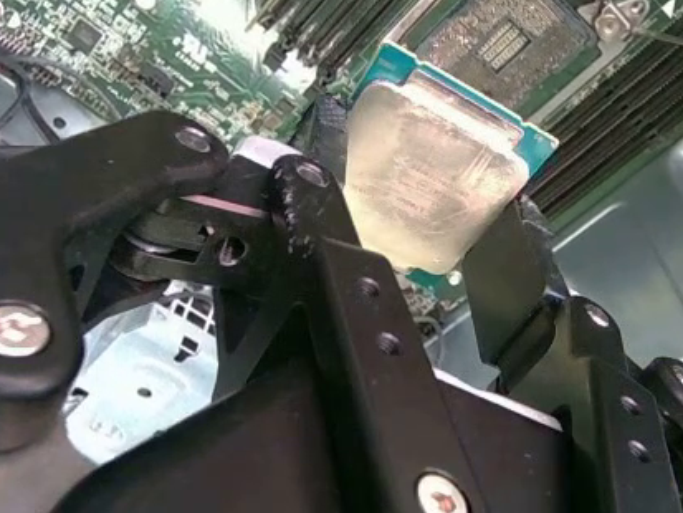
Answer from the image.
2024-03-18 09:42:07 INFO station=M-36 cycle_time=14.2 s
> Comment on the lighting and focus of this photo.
The lighting is bright with some glare on the circuit board, and the picture is slightly soft.
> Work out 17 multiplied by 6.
It's 102.
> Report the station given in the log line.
The station is M-36.
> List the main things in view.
A black gripper with screws, a metal-topped processor, a green circuit board, a socket, dark slots and grey metal surfaces.
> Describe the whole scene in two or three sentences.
A black mechanical gripper fills much of the foreground, holding a square metal-topped processor with a teal edge between its jaws. Behind it is a green circuit board with a socket area, dark slots and small electronic components. Smooth grey metal surfaces show at the right and lower left.
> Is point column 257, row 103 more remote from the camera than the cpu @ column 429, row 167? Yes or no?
yes
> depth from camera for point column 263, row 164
About 120 millimetres from the camera.
